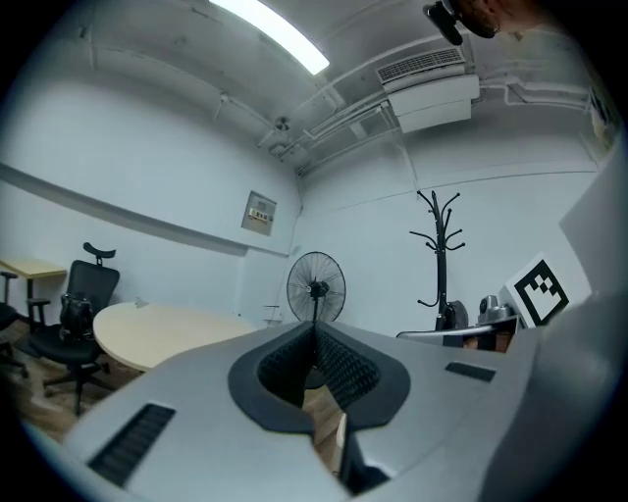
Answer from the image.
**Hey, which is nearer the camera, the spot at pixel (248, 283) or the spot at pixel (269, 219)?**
the spot at pixel (248, 283)

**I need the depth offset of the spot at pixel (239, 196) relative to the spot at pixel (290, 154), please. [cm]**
-58 cm

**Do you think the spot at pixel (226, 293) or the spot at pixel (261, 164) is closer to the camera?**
the spot at pixel (226, 293)

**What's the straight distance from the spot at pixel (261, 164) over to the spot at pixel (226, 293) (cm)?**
220 cm

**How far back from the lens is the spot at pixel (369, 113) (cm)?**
172 cm

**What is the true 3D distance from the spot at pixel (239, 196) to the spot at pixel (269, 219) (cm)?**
59 cm

